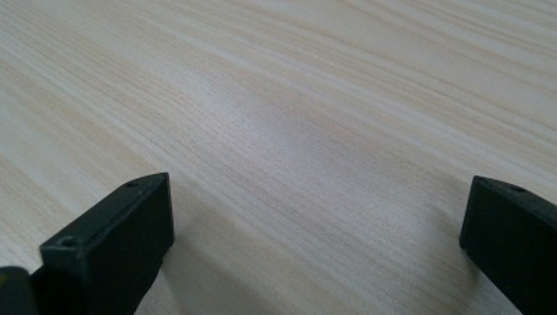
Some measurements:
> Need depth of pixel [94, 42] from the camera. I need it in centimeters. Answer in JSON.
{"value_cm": 14.9}
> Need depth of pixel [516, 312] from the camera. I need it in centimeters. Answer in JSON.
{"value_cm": 9.0}
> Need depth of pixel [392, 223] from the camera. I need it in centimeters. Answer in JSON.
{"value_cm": 10.4}
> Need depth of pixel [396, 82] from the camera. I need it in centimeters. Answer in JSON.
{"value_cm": 13.2}
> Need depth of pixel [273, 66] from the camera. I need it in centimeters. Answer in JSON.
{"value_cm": 13.8}
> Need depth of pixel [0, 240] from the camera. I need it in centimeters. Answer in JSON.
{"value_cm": 10.6}
